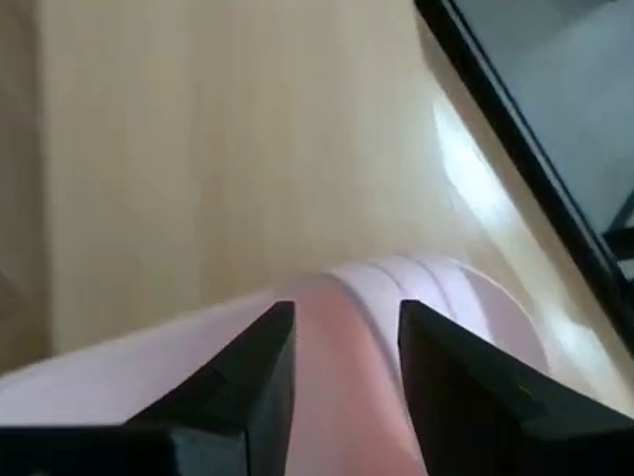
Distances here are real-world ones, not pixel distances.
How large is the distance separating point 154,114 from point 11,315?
0.100m

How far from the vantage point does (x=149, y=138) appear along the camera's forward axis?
0.198 metres

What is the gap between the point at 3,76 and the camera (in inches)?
8.47

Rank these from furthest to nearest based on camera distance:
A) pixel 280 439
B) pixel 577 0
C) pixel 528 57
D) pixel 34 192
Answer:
1. pixel 577 0
2. pixel 528 57
3. pixel 34 192
4. pixel 280 439

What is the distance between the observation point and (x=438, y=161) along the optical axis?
28.5 cm

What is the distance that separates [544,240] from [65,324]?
34.7cm

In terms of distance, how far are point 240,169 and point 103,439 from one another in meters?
0.188

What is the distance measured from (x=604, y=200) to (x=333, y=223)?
2143mm

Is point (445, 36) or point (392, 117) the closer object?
point (392, 117)

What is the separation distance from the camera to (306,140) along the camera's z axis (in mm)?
239

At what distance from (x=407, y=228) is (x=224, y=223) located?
0.332 feet

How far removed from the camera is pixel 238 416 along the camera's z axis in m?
0.059

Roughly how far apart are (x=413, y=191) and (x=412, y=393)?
0.186 metres

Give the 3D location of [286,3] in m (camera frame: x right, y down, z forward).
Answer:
(-0.016, -0.119, 0.251)

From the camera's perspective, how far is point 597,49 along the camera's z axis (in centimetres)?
229.4

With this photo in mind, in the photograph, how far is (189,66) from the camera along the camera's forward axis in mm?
214

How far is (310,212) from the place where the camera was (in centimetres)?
23.1

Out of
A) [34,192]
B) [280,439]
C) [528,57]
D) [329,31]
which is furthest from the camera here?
[528,57]

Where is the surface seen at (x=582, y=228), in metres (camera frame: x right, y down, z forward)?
(0.212, -0.008, 0.398)

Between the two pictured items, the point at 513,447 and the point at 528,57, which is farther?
the point at 528,57

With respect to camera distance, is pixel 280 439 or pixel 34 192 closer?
pixel 280 439

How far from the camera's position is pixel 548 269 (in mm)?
388

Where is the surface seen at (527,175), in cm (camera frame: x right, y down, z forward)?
(16.6, -4.9, 39.4)
